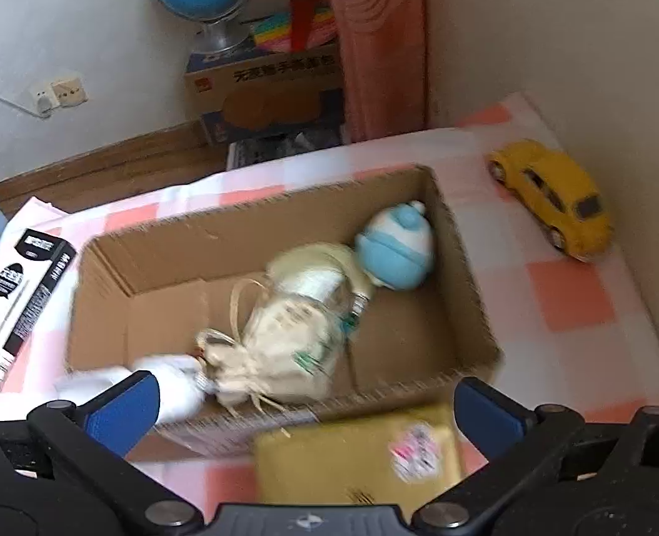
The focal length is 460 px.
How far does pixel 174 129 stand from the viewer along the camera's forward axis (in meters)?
1.24

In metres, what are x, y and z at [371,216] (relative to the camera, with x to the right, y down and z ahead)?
(0.027, -0.033, 0.296)

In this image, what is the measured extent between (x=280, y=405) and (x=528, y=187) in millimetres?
231

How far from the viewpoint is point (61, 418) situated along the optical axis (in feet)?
0.24

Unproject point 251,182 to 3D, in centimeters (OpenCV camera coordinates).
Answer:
(-6.6, -7.2, 38.7)

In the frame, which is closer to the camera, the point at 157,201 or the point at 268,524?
the point at 268,524

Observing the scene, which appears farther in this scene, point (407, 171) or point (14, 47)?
point (14, 47)

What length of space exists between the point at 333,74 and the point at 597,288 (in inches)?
30.26

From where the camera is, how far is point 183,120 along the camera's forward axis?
1.23 m

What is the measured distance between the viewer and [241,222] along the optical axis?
0.29 m

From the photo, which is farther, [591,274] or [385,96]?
[385,96]

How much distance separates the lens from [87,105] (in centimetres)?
113.2

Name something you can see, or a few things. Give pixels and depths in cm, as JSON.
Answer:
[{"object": "blue plush", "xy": [397, 249], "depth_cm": 26.8}, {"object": "cardboard box", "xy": [474, 304], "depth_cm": 22.5}]

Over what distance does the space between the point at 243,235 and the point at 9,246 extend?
0.29 meters

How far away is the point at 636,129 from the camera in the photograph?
256 millimetres

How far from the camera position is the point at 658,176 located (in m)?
0.24

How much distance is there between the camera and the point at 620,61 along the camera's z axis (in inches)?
9.85

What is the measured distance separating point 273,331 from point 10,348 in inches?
9.38
